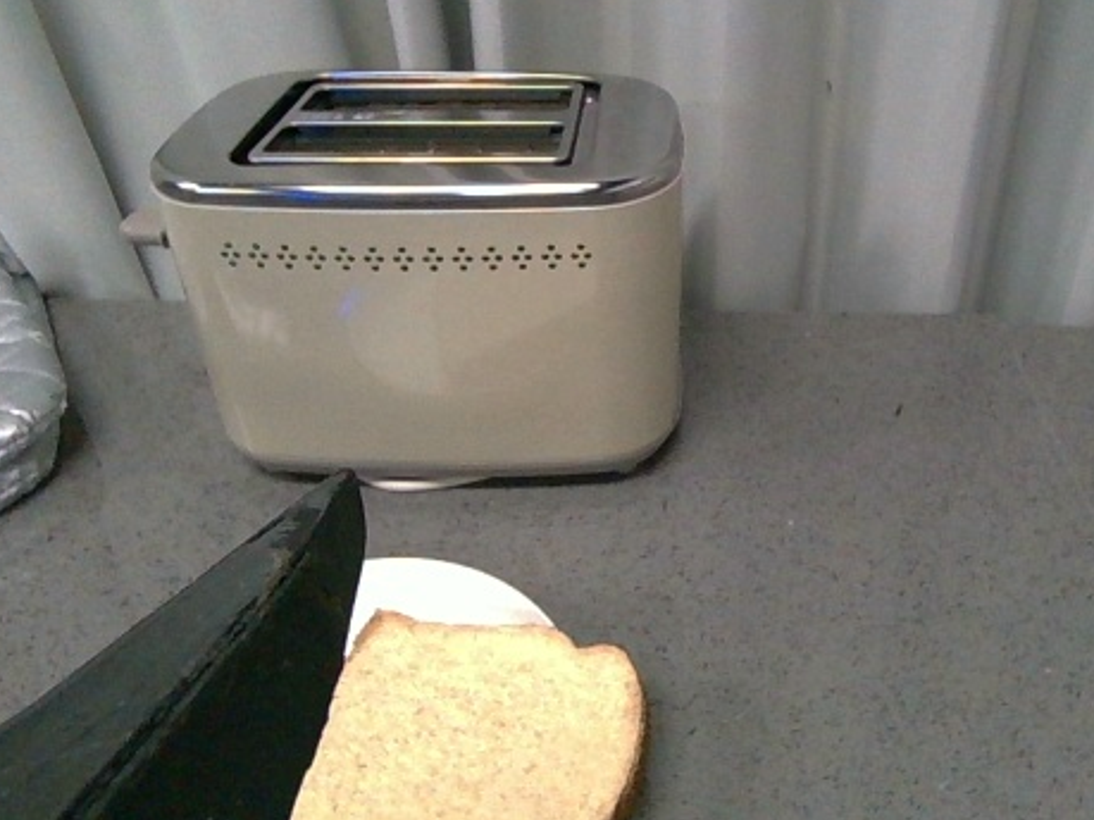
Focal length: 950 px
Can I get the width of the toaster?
235 millimetres

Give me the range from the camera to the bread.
355 millimetres

